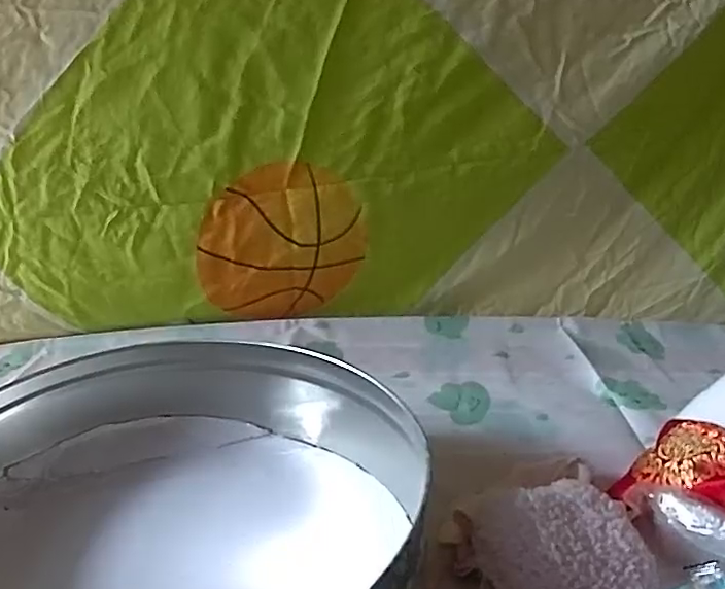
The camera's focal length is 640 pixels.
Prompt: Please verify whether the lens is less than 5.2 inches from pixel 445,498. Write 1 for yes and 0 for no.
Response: 0

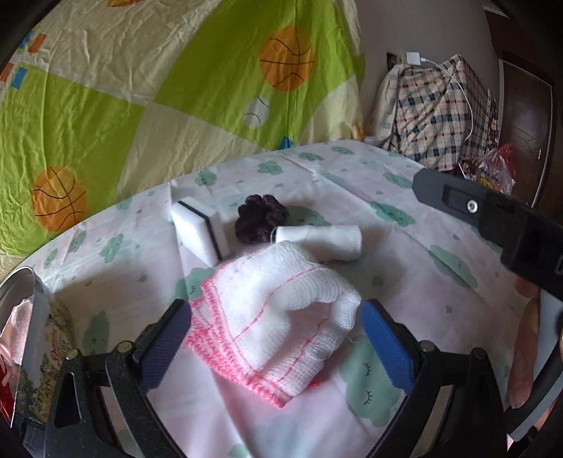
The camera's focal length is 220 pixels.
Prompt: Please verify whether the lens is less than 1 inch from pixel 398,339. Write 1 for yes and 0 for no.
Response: 0

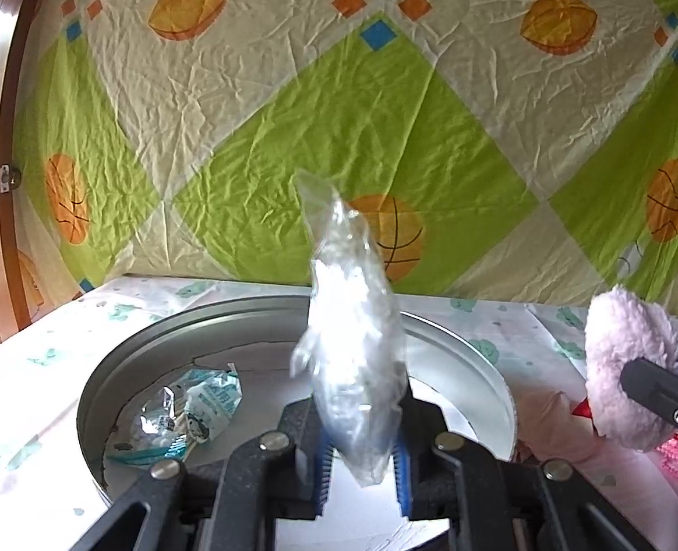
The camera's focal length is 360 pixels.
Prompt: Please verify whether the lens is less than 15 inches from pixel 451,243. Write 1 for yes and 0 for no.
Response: 0

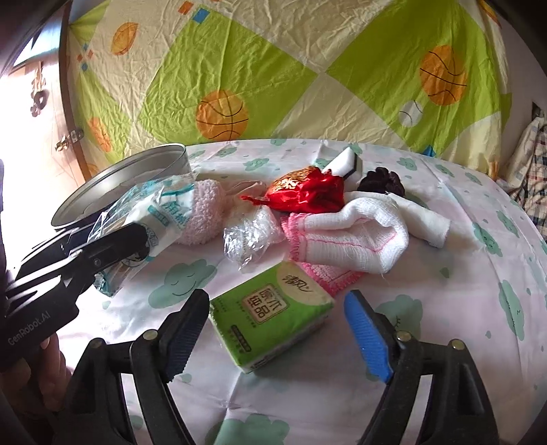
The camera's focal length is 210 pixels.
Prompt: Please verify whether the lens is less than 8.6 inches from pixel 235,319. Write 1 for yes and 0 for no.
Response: 1

